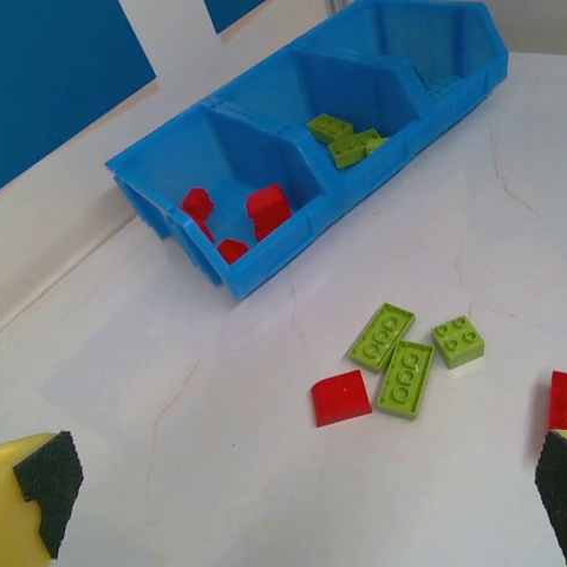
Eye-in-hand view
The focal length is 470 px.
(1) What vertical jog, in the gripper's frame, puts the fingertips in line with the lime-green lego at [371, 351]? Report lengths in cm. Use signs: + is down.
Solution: 15.8
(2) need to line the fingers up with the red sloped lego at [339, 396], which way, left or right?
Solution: right
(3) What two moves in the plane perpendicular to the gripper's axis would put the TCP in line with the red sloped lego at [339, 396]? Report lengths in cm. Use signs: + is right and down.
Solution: (3.1, 17.3)
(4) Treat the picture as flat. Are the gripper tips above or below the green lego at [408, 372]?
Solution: below
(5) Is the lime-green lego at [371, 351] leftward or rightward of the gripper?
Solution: right
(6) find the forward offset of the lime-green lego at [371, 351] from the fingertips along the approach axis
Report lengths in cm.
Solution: 27.1
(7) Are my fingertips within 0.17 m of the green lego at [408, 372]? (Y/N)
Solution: N
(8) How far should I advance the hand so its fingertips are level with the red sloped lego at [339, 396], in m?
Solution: 0.229
